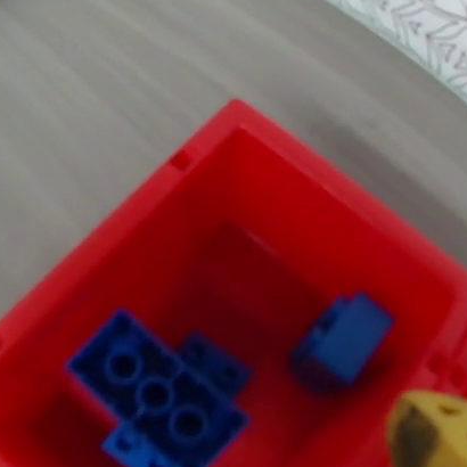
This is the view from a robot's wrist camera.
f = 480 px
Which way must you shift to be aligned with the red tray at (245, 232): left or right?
right

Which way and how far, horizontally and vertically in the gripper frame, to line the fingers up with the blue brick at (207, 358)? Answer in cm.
right: 0.6 centimeters; down: 6.3 centimeters

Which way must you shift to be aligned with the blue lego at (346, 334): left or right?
right

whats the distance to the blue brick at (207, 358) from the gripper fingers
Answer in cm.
10.3 centimeters

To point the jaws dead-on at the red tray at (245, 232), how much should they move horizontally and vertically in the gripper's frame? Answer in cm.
right: 2.6 centimeters; down: 3.9 centimeters

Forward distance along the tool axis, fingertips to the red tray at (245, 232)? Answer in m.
0.141 meters

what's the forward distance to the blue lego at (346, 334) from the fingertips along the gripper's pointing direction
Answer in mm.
66 millimeters

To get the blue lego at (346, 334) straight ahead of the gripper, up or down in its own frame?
down

